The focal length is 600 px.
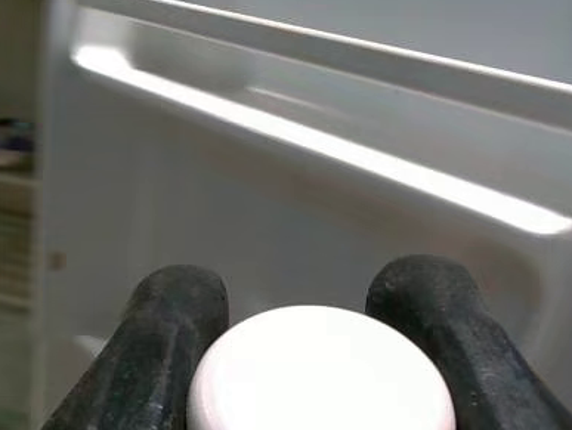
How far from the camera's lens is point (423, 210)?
26.2 cm

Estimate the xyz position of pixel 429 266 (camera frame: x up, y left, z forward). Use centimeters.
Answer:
(-0.8, -2.1, 8.9)

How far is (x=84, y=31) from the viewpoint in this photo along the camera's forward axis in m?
0.40

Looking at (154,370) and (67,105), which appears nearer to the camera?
(154,370)

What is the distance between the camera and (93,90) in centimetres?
40.7

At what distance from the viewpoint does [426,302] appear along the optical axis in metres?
0.08

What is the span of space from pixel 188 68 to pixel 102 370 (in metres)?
0.37

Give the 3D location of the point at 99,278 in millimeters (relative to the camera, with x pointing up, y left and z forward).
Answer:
(-51, 149, 464)

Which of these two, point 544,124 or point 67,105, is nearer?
point 544,124

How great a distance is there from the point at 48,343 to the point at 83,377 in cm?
44.9

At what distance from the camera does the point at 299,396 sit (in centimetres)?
6.3

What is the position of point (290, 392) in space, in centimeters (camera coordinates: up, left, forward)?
(-1.9, 0.0, 6.3)

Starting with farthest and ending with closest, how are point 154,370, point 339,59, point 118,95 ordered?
point 118,95 > point 339,59 > point 154,370

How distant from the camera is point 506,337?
0.07m

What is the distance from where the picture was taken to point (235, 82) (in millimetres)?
403

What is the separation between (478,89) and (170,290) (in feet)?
0.63

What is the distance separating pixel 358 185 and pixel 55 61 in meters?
0.24

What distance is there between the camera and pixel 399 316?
0.09 meters

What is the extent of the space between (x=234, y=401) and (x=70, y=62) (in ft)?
1.27

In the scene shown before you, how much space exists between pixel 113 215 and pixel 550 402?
0.42m

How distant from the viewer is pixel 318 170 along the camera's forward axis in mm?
290

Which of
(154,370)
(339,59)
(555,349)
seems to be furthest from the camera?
(339,59)

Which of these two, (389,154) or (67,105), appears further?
(67,105)
